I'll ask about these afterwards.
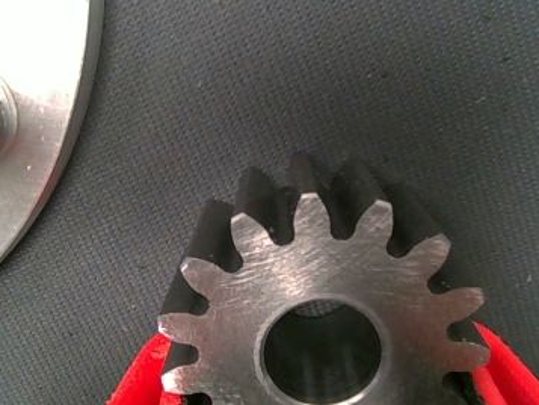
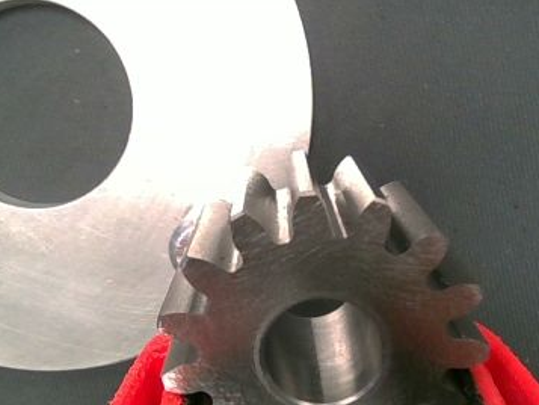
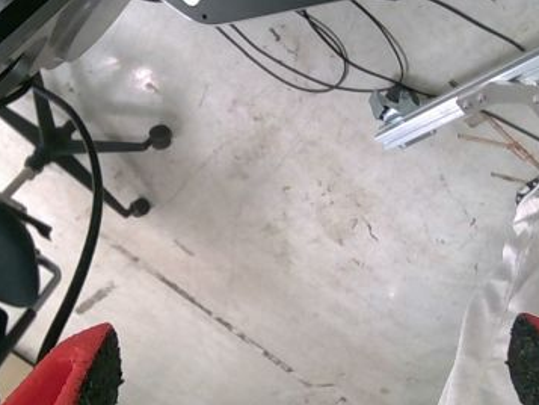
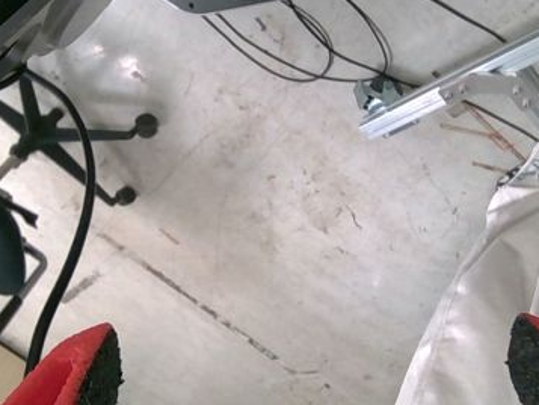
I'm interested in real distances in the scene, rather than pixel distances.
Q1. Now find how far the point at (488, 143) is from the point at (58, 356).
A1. Just about 134.7 cm.

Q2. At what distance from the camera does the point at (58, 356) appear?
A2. Approximately 8.7 cm.

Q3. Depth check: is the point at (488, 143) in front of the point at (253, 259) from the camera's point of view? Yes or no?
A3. yes

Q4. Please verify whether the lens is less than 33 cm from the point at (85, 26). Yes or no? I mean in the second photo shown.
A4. yes

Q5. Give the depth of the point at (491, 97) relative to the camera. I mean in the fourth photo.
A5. I'd say 122.7 cm.

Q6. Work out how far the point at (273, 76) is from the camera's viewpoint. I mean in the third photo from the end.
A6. Maybe 14.1 cm.

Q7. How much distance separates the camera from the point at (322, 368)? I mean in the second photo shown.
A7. I'd say 7.9 cm.

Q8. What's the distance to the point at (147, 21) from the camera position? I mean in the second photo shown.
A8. Its depth is about 13.8 cm.

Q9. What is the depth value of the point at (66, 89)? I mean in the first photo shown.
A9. Estimated at 8.3 cm.

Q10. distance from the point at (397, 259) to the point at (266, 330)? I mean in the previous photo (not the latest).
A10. It comes to 90.7 cm.

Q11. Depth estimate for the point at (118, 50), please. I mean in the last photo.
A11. Depth: 160.3 cm.

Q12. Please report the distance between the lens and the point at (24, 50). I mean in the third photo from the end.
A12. That's 14.3 cm.

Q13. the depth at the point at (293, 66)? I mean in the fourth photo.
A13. It's roughly 138.7 cm from the lens.

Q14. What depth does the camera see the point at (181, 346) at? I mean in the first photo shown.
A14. Its depth is about 8.0 cm.

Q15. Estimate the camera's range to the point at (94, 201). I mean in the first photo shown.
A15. I'd say 9.2 cm.

